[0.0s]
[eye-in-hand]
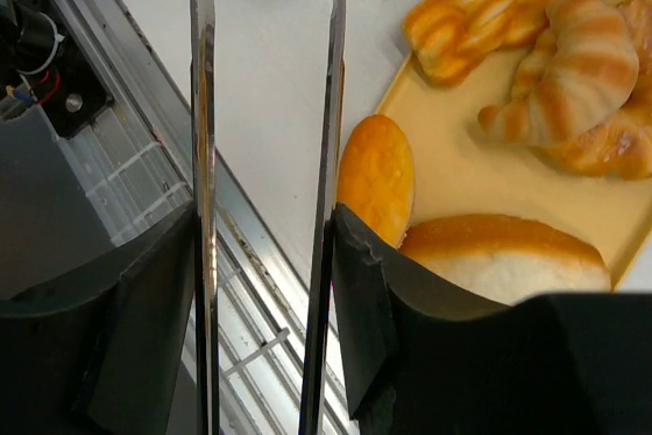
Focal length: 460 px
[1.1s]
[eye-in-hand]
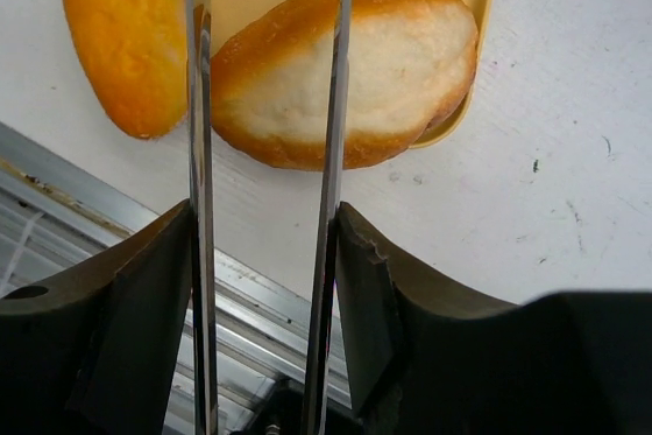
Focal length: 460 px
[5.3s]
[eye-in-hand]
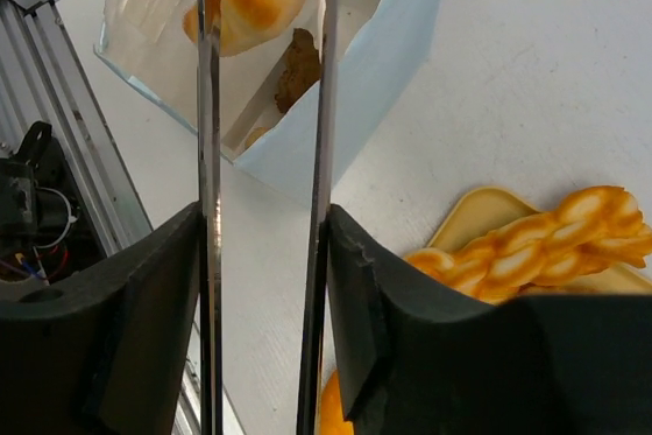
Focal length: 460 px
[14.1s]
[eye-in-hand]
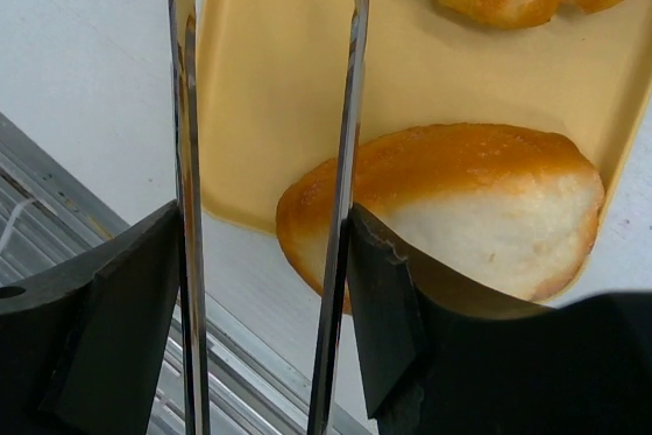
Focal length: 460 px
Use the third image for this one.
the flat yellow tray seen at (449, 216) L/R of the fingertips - right
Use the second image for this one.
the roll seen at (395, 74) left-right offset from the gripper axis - right: 56 mm
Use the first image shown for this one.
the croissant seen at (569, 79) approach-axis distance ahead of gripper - 147 mm
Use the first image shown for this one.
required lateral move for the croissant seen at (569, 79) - right
